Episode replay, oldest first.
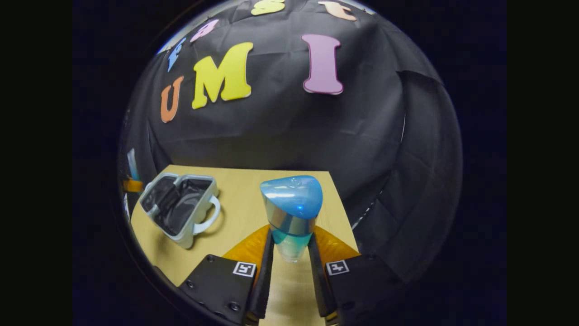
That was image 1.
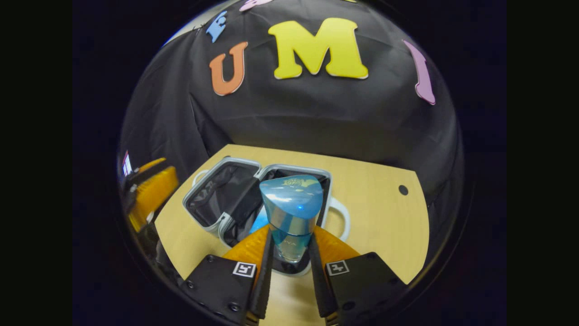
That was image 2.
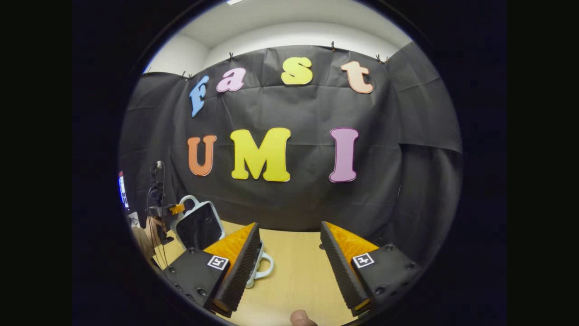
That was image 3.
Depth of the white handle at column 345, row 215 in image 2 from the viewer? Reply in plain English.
From where the picture was taken, the white handle at column 345, row 215 in image 2 is about 14.7 inches away.
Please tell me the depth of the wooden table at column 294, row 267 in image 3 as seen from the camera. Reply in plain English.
The distance from the camera to the wooden table at column 294, row 267 in image 3 comes out to 22.8 inches.
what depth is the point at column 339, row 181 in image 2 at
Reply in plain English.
From the lens, the point at column 339, row 181 in image 2 is about 19.7 inches away.
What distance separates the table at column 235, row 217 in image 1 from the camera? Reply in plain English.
The table at column 235, row 217 in image 1 sits 18.2 inches from the camera.
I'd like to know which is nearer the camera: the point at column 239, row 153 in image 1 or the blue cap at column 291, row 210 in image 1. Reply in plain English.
Of the point at column 239, row 153 in image 1 and the blue cap at column 291, row 210 in image 1, nearest the camera position is the blue cap at column 291, row 210 in image 1.
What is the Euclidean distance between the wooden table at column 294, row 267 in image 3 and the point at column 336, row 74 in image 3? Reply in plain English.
The distance of the wooden table at column 294, row 267 in image 3 from the point at column 336, row 74 in image 3 is about 49.0 inches.
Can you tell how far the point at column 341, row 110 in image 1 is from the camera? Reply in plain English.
The distance from the camera to the point at column 341, row 110 in image 1 comes out to 22.0 inches.
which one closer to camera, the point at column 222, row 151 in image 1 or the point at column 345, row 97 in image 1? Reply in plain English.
Weighing the point at column 222, row 151 in image 1 against the point at column 345, row 97 in image 1 for camera distance, the nearer is the point at column 345, row 97 in image 1.
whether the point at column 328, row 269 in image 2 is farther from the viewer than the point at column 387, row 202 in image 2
no
